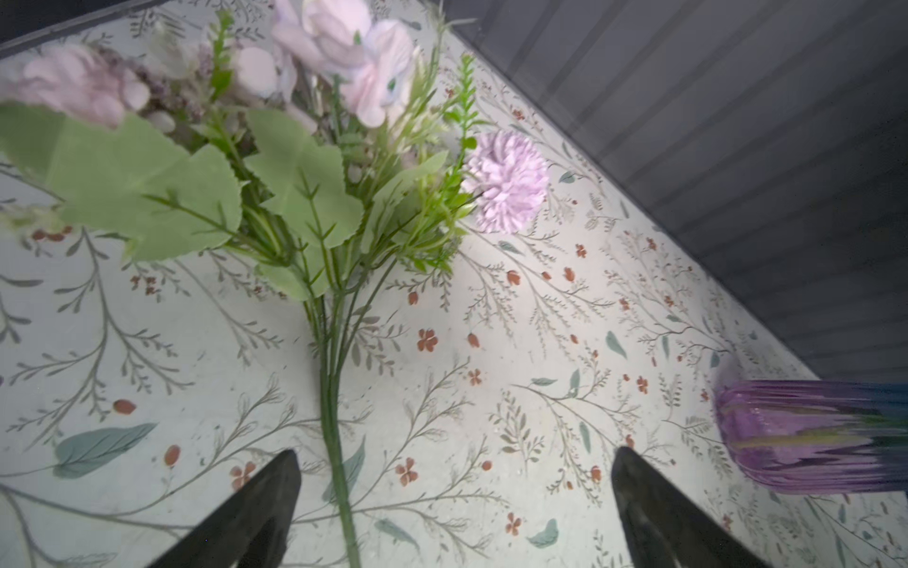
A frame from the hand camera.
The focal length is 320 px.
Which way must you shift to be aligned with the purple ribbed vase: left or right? right
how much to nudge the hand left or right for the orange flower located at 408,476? 0.027 meters to the left
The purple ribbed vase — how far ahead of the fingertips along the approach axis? about 0.141 meters
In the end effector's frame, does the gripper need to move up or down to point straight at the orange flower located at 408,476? down
